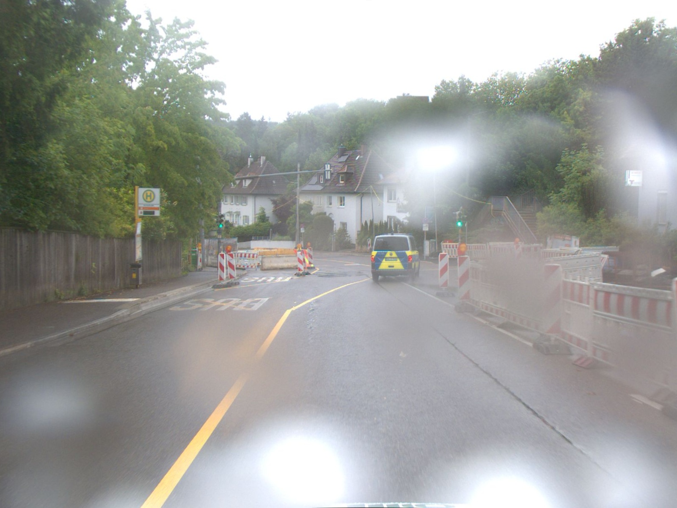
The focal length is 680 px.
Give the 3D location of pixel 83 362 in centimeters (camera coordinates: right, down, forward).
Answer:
(-343, 139, 935)

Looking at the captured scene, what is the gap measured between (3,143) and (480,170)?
142 ft

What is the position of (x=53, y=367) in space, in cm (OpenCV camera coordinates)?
(-375, 142, 916)

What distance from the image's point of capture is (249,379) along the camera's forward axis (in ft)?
27.0

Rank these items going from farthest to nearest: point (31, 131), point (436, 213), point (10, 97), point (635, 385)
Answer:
1. point (436, 213)
2. point (31, 131)
3. point (10, 97)
4. point (635, 385)

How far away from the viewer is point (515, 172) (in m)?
49.3

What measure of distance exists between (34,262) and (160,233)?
10277 mm

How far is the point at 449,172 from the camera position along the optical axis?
50.5m

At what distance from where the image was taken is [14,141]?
12838mm

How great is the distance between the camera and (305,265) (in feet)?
122

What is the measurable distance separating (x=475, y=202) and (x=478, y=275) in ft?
134

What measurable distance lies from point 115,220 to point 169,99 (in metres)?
11.3

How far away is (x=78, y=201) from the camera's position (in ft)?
53.5

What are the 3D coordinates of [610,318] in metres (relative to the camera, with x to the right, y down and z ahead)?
(3.50, 0.79, 8.68)

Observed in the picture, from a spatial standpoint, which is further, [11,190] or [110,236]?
[110,236]

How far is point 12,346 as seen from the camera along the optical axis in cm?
1047

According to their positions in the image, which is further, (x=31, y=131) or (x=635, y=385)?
(x=31, y=131)

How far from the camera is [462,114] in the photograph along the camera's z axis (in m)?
56.5

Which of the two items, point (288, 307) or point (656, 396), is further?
point (288, 307)

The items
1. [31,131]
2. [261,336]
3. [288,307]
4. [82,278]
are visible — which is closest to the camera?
[261,336]

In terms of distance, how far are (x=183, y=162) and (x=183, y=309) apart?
1602cm

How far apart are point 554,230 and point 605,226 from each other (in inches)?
194

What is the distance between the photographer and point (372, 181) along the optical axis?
255 ft
